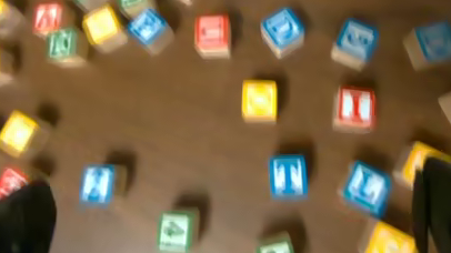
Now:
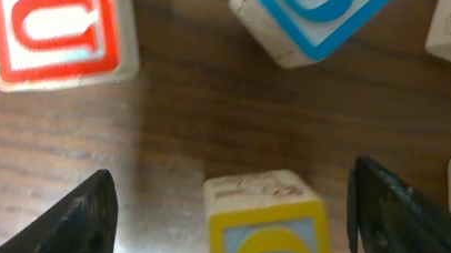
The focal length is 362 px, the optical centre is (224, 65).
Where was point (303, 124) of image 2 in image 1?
[283, 75]
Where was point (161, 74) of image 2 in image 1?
[237, 54]
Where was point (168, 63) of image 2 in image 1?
[240, 51]
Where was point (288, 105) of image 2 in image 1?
[278, 69]
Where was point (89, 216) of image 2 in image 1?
on the gripper
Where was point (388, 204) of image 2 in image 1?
on the gripper
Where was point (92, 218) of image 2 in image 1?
on the gripper
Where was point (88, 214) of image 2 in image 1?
on the gripper
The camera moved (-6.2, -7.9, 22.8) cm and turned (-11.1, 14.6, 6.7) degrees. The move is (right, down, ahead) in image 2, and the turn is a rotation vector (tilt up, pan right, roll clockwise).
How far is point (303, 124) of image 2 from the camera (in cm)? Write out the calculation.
In image 1: (283, 75)
Lens distortion: small
With the camera's turn undone = (283, 75) rotated by (11.1, -14.6, -6.7) degrees = (187, 3)
Shift in y = 3 - 124 = -121 px
Pixels from centre = 3 - 65 = -62 px
Depth = (focal length * move down - pixels from centre * move ahead) / shift = (362 * (-7.9) - (-62) * 22.8) / (-121) = (-2859.8 - (-1413.6)) / (-121) = -1446.2 / (-121) = 12.0 cm
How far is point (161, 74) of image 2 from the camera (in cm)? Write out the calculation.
In image 1: (237, 54)
Lens distortion: small
With the camera's turn undone = (237, 54) rotated by (11.1, -14.6, -6.7) degrees = (137, -15)
Shift in y = -15 - 74 = -89 px
Pixels from centre = -15 - 65 = -80 px
Depth = (focal length * move down - pixels from centre * move ahead) / shift = (362 * (-7.9) - (-80) * 22.8) / (-89) = (-2859.8 - (-1824)) / (-89) = -1035.8 / (-89) = 11.6 cm
